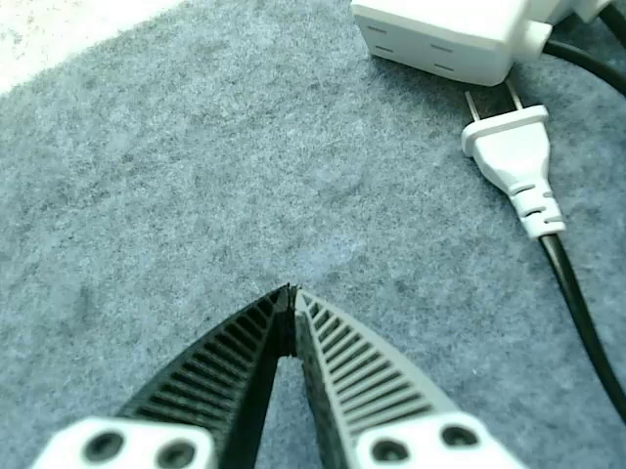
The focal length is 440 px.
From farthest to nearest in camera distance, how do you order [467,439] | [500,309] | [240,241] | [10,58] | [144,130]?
[10,58]
[144,130]
[240,241]
[500,309]
[467,439]

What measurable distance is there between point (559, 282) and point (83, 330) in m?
0.155

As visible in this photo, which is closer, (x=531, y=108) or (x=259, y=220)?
(x=531, y=108)

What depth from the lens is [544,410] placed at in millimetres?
121

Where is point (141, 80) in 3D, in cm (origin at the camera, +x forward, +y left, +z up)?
(17.9, 7.0, 6.2)

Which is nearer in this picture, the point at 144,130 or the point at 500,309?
the point at 500,309

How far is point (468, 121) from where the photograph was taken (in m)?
0.146

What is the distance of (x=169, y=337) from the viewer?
14.9 centimetres

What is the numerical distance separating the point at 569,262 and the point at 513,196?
0.078 feet

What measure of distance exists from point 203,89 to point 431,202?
97 mm

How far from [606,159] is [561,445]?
0.274ft

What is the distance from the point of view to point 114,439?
7.2 centimetres

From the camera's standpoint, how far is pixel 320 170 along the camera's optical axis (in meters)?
0.153

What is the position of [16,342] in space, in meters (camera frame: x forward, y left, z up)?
(0.161, 0.108, -0.039)

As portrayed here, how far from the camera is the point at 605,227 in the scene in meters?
0.129

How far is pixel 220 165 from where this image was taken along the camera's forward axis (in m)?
0.162

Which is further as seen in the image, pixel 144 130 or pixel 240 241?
pixel 144 130

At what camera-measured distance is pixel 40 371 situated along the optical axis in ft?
0.510

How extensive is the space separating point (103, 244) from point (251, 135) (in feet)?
0.223

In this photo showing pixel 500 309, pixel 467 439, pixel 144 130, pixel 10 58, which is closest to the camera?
pixel 467 439

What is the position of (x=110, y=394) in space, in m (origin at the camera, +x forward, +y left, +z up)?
(0.148, 0.068, -0.053)

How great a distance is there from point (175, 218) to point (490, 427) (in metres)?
0.121

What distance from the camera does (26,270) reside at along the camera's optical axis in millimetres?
168
